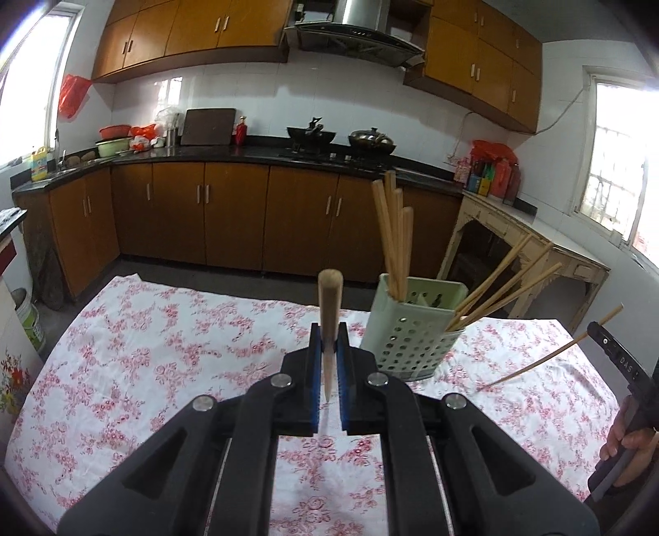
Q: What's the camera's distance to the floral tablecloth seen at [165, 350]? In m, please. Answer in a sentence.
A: The floral tablecloth seen at [165, 350] sits about 0.30 metres away.
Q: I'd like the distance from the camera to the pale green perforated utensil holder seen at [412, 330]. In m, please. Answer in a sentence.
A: The pale green perforated utensil holder seen at [412, 330] sits about 0.28 metres away.
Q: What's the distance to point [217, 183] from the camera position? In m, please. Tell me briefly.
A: 1.26 metres or so.
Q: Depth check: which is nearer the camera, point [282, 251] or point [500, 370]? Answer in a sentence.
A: That would be point [500, 370].
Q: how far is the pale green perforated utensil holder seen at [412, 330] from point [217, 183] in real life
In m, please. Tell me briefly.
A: roughly 1.33 metres
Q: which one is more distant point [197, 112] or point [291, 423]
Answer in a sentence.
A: Point [197, 112] is further away.
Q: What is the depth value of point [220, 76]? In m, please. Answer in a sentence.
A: Its depth is about 1.36 metres.
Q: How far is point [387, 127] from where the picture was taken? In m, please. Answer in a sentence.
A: Its depth is about 1.66 metres.
